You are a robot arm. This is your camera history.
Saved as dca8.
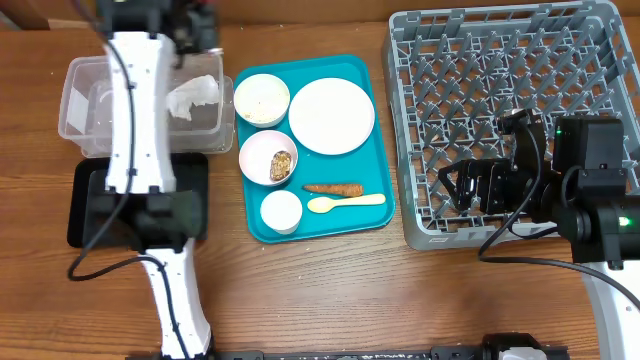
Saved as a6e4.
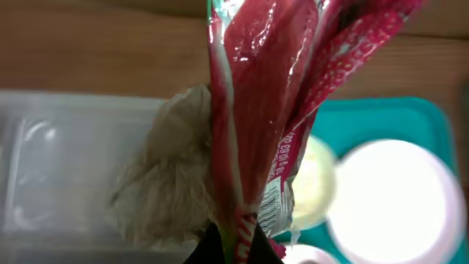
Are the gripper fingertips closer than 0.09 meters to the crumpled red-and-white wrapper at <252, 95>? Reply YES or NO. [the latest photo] YES.
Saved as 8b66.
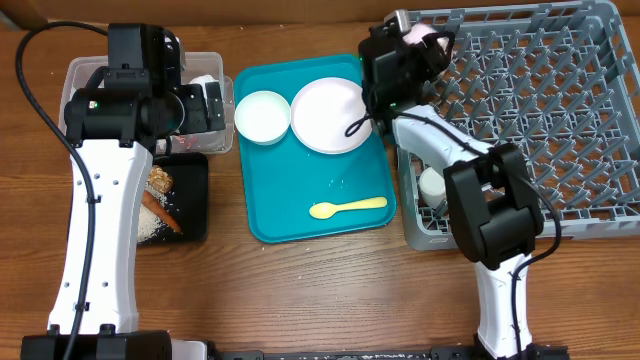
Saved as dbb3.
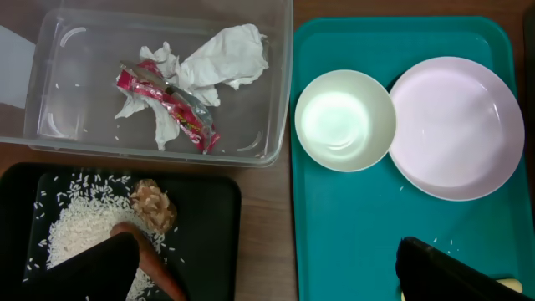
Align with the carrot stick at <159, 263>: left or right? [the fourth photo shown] left
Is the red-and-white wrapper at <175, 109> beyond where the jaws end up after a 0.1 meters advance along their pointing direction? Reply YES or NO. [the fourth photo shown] YES.
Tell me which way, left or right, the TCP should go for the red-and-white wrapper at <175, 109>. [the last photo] left
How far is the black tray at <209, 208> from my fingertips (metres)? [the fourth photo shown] 0.262
